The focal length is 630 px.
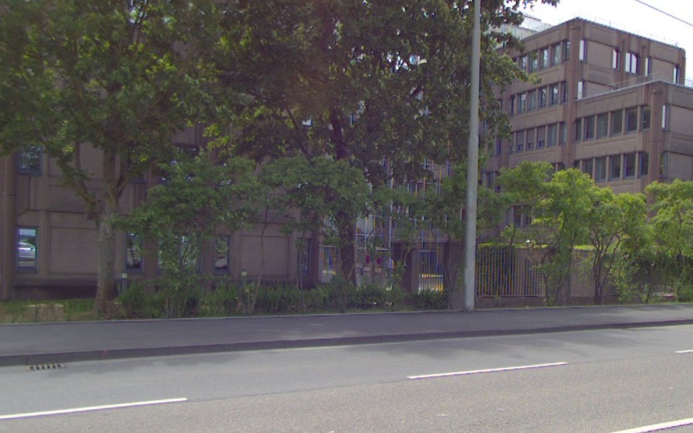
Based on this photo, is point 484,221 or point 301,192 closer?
point 301,192

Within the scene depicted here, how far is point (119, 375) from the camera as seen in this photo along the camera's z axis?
784 cm

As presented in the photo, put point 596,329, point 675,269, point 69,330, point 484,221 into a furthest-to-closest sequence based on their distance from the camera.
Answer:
point 675,269 → point 484,221 → point 596,329 → point 69,330

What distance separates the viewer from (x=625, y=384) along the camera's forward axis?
24.7 ft

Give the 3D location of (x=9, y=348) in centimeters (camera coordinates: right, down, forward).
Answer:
(-483, 182, 910)

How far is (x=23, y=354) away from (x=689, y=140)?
1775 inches

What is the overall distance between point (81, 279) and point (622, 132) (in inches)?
1401

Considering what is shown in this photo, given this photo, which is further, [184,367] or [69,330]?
[69,330]

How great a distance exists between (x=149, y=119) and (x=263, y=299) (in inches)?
223

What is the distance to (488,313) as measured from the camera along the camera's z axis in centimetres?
1534

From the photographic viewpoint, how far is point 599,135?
4526cm

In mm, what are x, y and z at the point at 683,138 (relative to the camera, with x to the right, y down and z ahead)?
(23016, -5109, 43163)

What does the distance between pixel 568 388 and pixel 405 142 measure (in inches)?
476

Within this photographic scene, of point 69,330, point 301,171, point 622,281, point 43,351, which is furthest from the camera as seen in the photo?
point 622,281

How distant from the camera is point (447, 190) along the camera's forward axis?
1821 centimetres

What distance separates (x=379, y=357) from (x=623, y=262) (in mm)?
19059

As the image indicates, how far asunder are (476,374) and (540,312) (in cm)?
819

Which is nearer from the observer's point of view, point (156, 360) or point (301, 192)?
point (156, 360)

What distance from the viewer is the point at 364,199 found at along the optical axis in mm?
15680

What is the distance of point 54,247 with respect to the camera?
24.8m

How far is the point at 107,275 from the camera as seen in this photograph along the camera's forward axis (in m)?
16.9

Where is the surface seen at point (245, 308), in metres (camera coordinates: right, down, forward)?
(-2.45, 2.15, 15.30)

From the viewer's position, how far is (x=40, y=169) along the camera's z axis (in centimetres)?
2460
